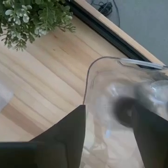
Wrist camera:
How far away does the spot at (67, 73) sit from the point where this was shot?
About 34 centimeters.
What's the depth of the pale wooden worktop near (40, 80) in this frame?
About 35 centimeters.
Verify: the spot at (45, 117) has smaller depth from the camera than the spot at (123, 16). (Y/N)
Y.
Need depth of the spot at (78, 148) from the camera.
About 8 centimeters.
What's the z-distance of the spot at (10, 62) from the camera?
About 35 centimeters.
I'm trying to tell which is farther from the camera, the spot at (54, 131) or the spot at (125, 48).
The spot at (125, 48).
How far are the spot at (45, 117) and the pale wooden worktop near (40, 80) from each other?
About 9 centimeters.
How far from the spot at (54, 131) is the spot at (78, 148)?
About 2 centimeters.
